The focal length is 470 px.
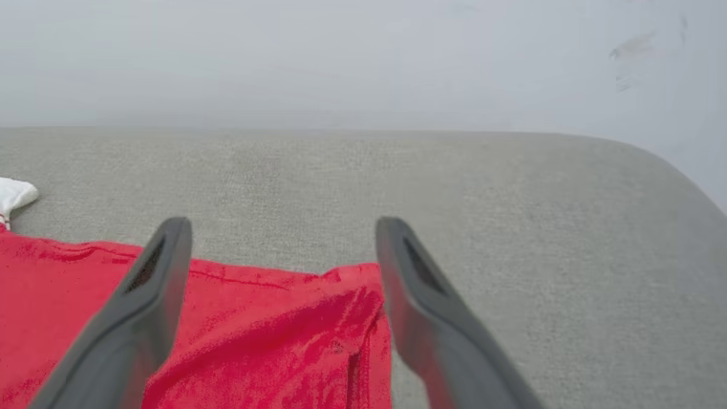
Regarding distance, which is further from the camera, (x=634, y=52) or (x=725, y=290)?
(x=634, y=52)

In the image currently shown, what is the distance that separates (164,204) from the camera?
1.166 ft

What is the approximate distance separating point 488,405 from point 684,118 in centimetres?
74.2

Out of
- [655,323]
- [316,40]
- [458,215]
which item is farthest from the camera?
[316,40]

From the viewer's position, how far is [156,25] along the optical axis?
58.2cm

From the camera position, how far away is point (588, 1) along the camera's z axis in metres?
0.588

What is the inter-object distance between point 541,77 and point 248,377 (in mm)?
551

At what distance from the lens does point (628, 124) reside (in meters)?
0.688

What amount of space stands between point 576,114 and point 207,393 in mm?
610

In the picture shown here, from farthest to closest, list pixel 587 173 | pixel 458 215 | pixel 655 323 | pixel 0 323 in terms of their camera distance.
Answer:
pixel 587 173
pixel 458 215
pixel 655 323
pixel 0 323

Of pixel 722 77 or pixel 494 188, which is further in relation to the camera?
pixel 722 77

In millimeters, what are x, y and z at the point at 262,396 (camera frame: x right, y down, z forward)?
(-52, 100, 238)

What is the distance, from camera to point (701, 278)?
34.9cm

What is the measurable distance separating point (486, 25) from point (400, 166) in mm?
279

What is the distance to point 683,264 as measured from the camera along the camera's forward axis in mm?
359

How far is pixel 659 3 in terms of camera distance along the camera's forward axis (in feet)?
1.941

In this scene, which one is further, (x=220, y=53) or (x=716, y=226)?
(x=220, y=53)

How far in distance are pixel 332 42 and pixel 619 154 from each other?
0.342 meters

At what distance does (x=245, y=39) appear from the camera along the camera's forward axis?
599 mm

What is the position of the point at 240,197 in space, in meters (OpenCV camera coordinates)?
(-0.099, -0.006, 0.368)

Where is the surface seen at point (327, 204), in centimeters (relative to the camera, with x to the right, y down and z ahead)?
(-2.9, 0.0, 36.8)

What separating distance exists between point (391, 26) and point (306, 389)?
482 mm

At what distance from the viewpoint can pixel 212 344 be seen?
245mm
